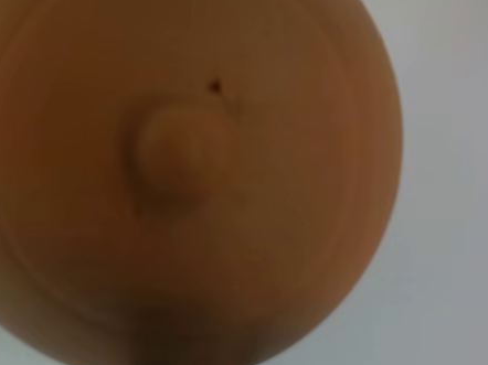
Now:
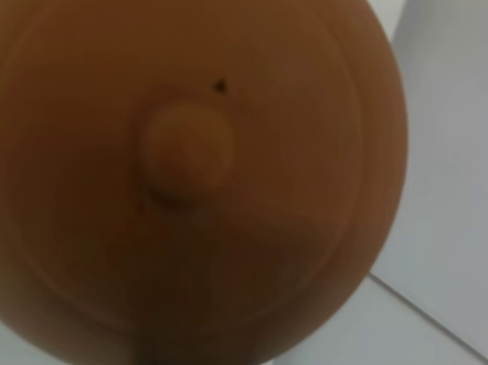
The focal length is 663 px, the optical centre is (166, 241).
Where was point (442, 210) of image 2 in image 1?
out of view
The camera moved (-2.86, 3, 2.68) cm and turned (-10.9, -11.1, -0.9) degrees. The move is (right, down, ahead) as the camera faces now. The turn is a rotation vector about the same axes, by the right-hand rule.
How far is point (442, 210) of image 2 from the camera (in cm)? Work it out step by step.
Match in image 1: out of view, so can't triangulate
Depth: about 33.5 cm
